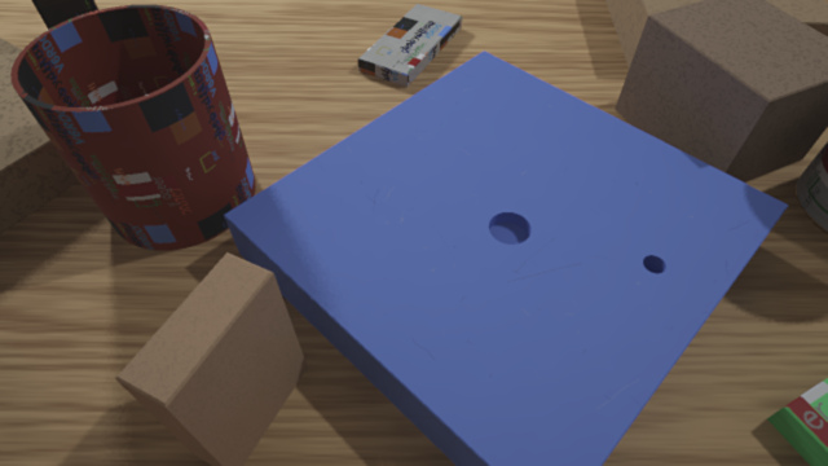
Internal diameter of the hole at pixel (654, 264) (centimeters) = 1
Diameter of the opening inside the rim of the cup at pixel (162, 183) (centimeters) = 8
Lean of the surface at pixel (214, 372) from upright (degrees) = 0
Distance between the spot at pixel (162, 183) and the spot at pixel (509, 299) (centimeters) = 17
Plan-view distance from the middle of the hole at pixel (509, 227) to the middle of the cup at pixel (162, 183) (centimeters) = 18
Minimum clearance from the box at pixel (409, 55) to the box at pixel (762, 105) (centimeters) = 13
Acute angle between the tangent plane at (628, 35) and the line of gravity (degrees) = 0
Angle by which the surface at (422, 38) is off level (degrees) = 0
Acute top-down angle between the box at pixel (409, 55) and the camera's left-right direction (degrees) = 61
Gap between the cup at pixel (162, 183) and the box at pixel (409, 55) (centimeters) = 11
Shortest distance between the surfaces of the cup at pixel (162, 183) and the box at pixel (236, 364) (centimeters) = 8
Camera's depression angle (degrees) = 51
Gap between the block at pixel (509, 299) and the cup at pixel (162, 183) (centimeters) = 2
